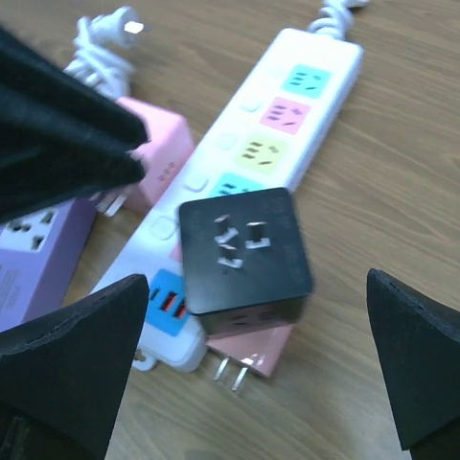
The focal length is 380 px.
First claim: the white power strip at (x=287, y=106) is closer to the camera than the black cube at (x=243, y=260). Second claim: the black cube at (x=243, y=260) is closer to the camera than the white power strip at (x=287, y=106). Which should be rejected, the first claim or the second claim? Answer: the first claim
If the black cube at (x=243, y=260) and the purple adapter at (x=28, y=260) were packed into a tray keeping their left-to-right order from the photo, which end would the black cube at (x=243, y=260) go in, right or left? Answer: right
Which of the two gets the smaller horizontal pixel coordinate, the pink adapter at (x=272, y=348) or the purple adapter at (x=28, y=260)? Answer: the purple adapter
